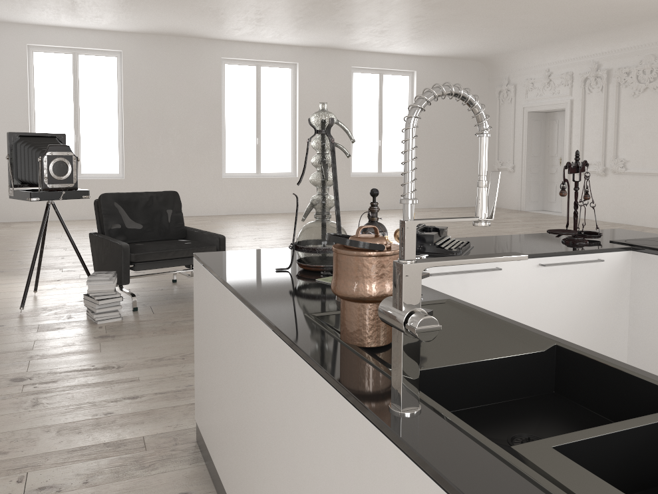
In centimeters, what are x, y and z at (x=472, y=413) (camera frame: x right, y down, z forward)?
(32, 36, 133)

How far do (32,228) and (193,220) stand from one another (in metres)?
2.91

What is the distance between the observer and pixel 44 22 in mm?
10867

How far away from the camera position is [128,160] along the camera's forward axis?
1210cm

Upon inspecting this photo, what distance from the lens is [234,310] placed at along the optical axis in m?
1.99

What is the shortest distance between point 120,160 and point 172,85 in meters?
1.92

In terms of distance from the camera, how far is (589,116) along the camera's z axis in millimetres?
12349

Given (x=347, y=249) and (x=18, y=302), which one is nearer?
(x=347, y=249)

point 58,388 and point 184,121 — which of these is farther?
point 184,121

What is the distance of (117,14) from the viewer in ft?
33.5

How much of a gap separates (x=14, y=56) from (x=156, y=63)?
262cm

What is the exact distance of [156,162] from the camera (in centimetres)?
1232

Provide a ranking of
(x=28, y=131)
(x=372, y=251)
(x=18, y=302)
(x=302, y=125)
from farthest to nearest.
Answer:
(x=302, y=125)
(x=28, y=131)
(x=18, y=302)
(x=372, y=251)

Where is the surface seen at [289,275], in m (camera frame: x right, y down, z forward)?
(-0.15, 0.11, 2.21)

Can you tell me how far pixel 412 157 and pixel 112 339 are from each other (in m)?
3.80

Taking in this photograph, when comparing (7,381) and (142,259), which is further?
(142,259)

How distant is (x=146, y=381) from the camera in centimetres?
354

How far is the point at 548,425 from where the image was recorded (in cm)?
128

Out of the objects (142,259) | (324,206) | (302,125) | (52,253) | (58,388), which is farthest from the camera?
(302,125)

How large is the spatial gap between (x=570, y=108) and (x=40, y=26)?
1113 cm

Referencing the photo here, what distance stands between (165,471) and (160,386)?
0.95 meters

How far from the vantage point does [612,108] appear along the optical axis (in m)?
11.8

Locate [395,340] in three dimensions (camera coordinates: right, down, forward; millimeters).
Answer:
(117, 164, 1055)
